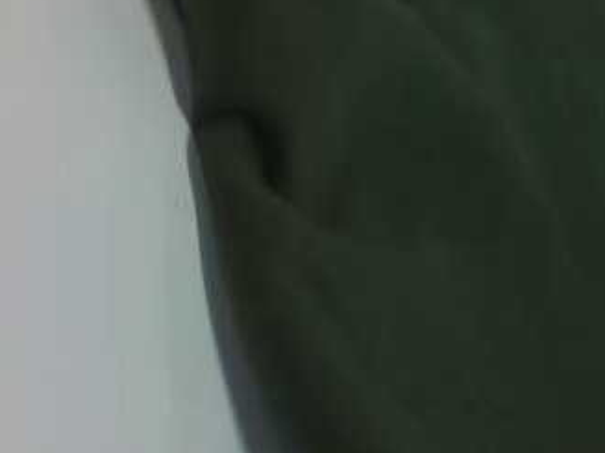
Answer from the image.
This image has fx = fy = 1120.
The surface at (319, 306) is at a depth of 22.8 cm.
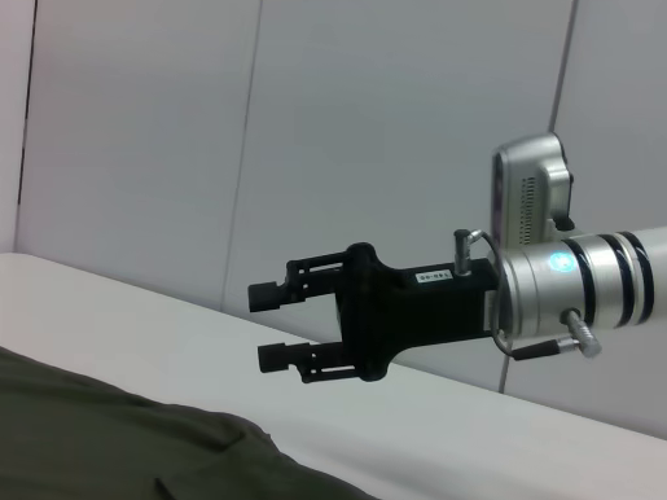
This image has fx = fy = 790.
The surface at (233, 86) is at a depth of 100.9 cm.
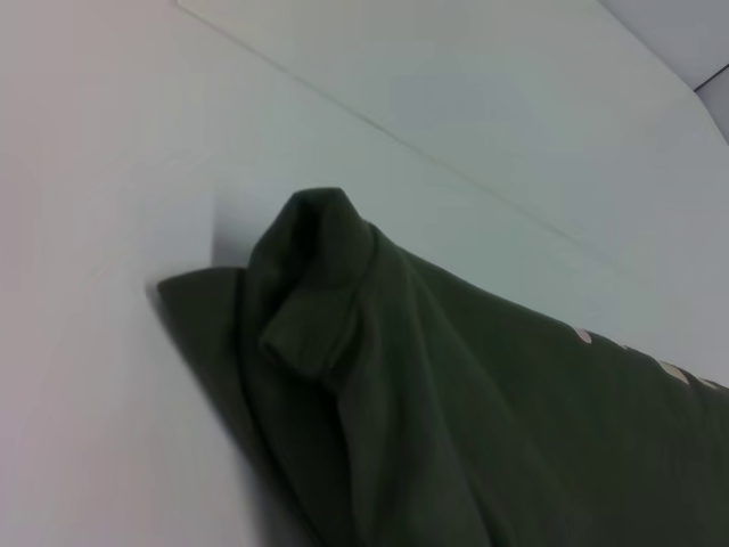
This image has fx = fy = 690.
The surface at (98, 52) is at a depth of 24.6 cm.
